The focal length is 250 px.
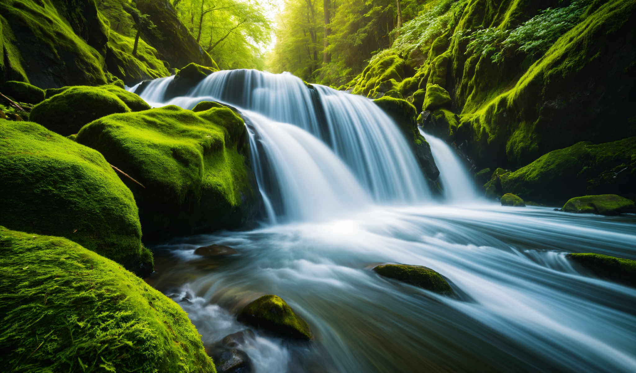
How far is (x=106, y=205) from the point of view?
225 cm

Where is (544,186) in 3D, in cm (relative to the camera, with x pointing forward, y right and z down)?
(826, 759, 2)

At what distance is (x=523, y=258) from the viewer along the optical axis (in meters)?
4.29

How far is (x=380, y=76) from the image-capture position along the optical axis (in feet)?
54.4

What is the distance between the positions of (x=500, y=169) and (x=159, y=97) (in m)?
15.0

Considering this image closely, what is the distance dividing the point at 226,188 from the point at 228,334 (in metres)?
2.83

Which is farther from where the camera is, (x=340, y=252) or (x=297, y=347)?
(x=340, y=252)

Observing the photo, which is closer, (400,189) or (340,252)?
(340,252)

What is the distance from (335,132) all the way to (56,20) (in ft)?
33.9

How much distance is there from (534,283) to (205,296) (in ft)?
14.2

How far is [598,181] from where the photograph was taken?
7.27 meters

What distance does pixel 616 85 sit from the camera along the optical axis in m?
7.01

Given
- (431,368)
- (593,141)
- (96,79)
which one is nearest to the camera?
(431,368)

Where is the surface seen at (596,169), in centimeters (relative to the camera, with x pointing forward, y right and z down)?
(721, 813, -49)

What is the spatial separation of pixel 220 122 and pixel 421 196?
322 inches

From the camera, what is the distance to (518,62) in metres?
9.38

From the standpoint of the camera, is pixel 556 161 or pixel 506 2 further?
pixel 506 2

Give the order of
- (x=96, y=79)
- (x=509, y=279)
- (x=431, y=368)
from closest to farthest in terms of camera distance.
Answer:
(x=431, y=368), (x=509, y=279), (x=96, y=79)

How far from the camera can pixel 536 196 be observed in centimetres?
866

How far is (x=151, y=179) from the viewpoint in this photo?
328 cm

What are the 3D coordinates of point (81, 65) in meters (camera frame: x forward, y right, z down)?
(8.69, -8.33, -4.25)

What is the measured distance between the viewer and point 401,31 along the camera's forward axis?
17641 millimetres

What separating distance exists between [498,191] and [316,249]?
31.0 ft
